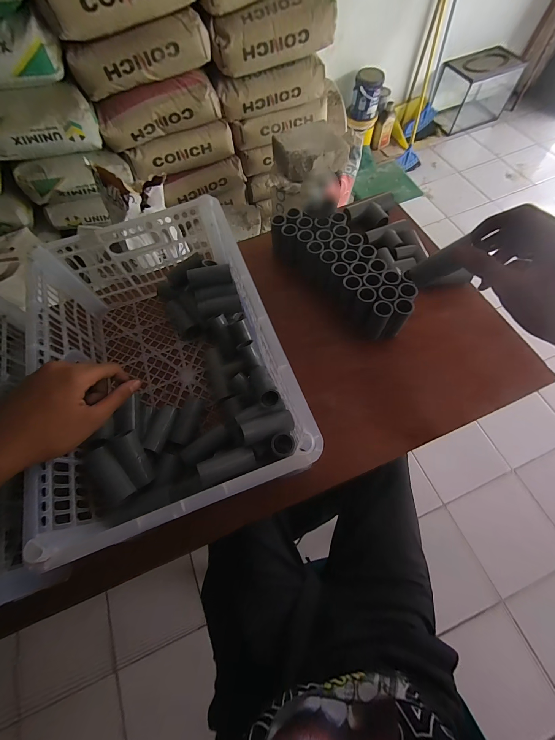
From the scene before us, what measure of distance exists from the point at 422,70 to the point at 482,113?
1.691ft

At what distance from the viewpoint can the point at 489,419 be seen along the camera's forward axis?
105.2 centimetres

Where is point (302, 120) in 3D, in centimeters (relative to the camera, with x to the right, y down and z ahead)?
(10.0, -100.2, 111.1)

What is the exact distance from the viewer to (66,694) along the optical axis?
83.2cm

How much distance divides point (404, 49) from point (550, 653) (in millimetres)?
2752

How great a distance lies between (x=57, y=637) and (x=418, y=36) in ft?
10.16

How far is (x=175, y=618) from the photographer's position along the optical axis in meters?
0.86

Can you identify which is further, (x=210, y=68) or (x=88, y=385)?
(x=210, y=68)

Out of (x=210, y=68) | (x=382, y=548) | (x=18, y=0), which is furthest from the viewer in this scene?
(x=210, y=68)

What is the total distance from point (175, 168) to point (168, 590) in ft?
4.90

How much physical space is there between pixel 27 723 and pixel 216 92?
6.723ft

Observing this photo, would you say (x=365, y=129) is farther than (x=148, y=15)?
Yes

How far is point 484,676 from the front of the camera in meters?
0.81

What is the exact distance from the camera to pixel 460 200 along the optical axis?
5.206 feet

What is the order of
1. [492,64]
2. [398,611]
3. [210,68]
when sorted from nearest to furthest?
[398,611], [210,68], [492,64]

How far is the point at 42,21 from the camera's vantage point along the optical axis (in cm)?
74.1

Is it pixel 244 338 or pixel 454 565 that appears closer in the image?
pixel 244 338

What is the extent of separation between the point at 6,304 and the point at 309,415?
502 mm

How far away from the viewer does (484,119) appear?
5.916 ft

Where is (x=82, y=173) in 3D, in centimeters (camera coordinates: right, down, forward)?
(-69.2, -69.6, 98.1)

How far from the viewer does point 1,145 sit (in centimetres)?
84.5

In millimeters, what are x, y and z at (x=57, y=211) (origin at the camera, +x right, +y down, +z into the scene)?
(-813, -587, 1024)

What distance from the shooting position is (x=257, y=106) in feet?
3.40
